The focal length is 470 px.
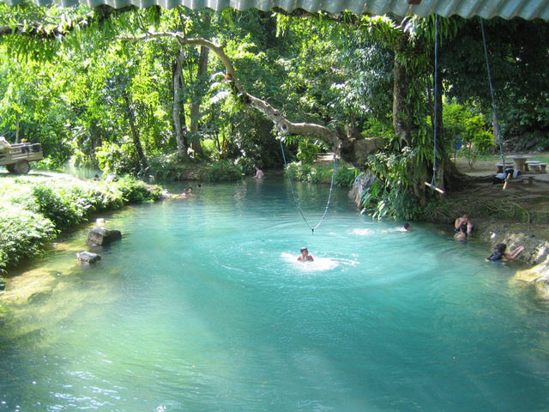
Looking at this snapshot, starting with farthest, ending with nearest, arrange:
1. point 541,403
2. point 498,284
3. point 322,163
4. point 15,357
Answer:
1. point 322,163
2. point 498,284
3. point 15,357
4. point 541,403

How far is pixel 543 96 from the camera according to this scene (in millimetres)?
15656

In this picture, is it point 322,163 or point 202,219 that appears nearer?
point 202,219

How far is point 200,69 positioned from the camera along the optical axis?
28.5 m

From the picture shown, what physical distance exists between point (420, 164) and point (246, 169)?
17322 millimetres

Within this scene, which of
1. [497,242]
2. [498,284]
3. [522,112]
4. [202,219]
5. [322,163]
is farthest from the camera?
[322,163]

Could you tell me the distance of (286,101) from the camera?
1057 inches

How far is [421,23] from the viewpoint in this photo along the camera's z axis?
10.9 meters

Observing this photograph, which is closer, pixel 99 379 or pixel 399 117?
pixel 99 379

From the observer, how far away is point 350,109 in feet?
57.7

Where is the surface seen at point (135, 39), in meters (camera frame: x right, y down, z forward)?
(-3.40, -4.08, 11.52)

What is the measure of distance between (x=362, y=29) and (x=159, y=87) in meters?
18.4

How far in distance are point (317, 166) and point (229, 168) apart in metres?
5.26

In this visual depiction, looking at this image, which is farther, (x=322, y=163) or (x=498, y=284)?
(x=322, y=163)

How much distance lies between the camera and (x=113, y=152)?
102ft

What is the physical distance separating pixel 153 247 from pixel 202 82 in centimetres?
1622

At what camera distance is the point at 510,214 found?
45.2ft

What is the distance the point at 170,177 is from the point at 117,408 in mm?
23142

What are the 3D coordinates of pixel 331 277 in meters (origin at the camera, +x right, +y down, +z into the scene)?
(1.29, 1.62, 10.62)

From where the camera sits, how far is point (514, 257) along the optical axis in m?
11.2

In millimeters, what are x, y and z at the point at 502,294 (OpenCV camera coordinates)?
(4507, 1757, 9281)

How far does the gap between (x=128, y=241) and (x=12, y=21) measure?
299 inches

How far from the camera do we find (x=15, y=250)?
34.2 feet
